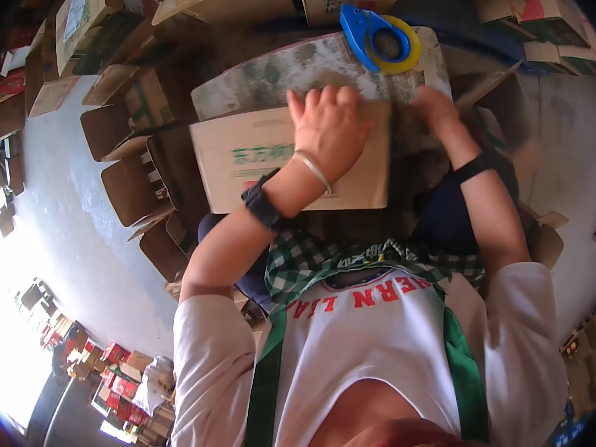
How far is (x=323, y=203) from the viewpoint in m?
0.352

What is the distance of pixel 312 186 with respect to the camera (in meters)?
0.240

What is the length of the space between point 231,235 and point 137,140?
0.340m

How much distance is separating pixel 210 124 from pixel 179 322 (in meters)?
0.280

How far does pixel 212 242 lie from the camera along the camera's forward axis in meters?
0.264

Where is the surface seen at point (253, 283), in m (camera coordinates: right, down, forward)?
(-0.086, 0.116, 0.427)

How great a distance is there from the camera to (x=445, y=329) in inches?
6.14

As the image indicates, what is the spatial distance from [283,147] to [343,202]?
0.125 metres

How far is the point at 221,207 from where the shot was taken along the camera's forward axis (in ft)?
1.279

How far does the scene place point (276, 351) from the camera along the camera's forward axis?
7.37 inches

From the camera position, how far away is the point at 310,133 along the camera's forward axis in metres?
0.247

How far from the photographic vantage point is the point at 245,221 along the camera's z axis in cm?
24.9

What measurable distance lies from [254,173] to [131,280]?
60.32 inches

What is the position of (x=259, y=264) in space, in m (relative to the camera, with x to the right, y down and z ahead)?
(-0.071, 0.076, 0.417)

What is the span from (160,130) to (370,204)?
1.666 feet

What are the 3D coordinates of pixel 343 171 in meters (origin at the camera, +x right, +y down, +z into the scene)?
(0.052, -0.058, 0.253)

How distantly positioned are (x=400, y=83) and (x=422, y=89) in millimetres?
114

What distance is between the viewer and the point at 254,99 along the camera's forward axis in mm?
448
